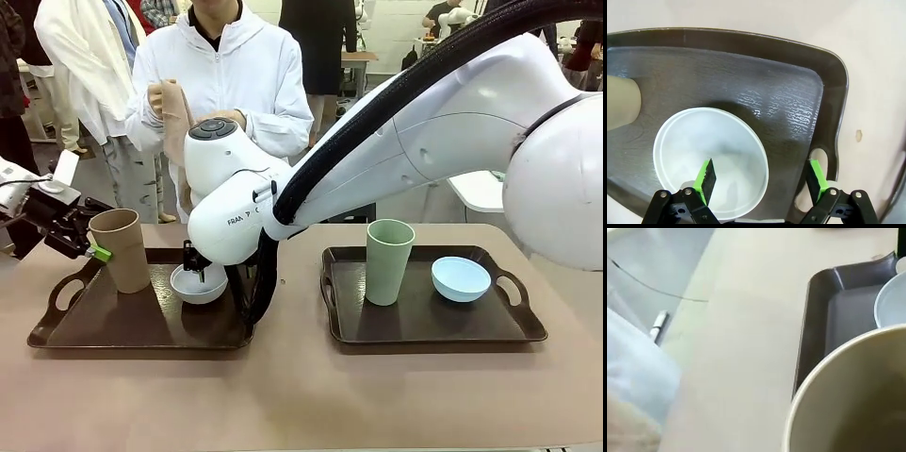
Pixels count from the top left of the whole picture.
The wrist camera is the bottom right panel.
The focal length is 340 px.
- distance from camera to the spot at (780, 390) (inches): 12.4
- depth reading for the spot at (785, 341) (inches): 13.9
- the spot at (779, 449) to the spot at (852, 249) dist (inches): 11.1
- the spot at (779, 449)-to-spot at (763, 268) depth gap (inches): 7.4
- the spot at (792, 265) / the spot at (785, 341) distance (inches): 5.5
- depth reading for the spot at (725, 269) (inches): 19.4
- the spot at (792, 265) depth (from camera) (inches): 17.5
